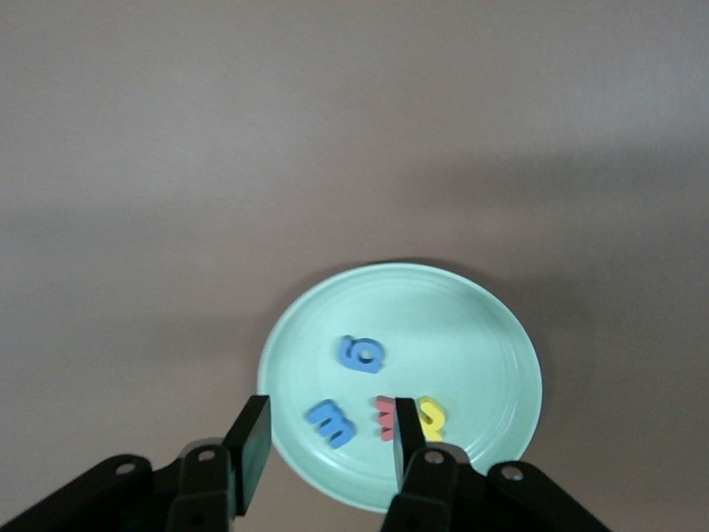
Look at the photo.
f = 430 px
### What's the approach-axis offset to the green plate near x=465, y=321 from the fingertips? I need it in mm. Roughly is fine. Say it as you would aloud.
one hundred forty-seven millimetres

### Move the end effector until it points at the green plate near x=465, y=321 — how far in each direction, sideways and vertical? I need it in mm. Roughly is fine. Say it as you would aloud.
eighty-eight millimetres to the right, then thirteen millimetres up

